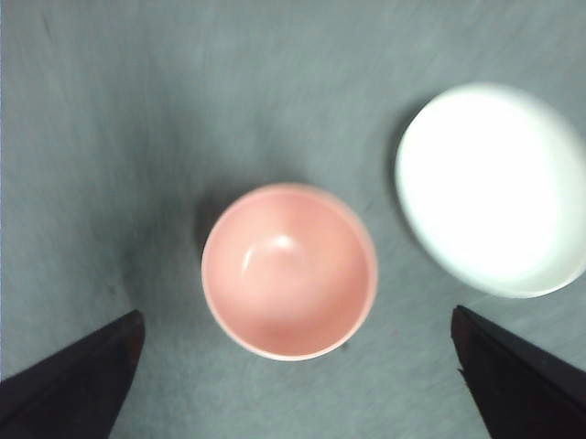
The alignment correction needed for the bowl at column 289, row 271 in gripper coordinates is 0.9 centimeters to the left and 8.9 centimeters down.
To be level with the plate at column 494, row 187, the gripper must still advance 28.2 centimeters.
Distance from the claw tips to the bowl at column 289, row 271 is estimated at 22.0 centimeters.
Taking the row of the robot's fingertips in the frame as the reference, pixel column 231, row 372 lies below it.
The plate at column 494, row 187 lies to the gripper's right.
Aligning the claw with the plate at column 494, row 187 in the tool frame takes 18.6 centimeters to the right and 4.1 centimeters down.
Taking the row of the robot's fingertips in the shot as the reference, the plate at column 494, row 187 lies above it.
